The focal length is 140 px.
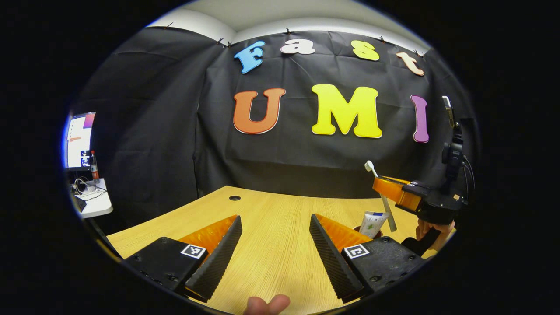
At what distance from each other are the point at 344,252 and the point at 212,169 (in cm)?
83.1

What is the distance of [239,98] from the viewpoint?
2.335ft

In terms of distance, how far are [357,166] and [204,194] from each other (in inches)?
35.78

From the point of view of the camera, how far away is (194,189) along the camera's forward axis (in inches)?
29.20

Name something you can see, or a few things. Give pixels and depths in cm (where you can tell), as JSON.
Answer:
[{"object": "side table", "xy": [94, 203]}, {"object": "wooden desk", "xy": [271, 219], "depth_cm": 46.6}, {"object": "monitor", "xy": [78, 140]}, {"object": "white toothpaste tube", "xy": [374, 220]}, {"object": "dark-rimmed cup", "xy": [359, 229]}]

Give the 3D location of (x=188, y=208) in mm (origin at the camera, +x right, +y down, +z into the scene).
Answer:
(-359, 214, 448)

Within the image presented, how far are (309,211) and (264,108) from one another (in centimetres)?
61.1

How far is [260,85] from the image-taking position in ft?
2.260

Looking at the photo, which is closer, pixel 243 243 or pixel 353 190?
pixel 243 243

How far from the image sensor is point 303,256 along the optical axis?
0.273m

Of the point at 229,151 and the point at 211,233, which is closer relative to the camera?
the point at 211,233

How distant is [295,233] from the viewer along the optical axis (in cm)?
38.6

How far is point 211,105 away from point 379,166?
3.262ft

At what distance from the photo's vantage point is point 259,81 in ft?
2.264

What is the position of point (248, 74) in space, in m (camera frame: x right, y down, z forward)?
(-0.185, -0.613, 0.701)

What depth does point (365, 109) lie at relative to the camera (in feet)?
1.852

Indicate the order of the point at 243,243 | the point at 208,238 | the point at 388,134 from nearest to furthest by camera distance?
the point at 208,238, the point at 243,243, the point at 388,134

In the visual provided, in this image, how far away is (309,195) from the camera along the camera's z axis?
0.689 m
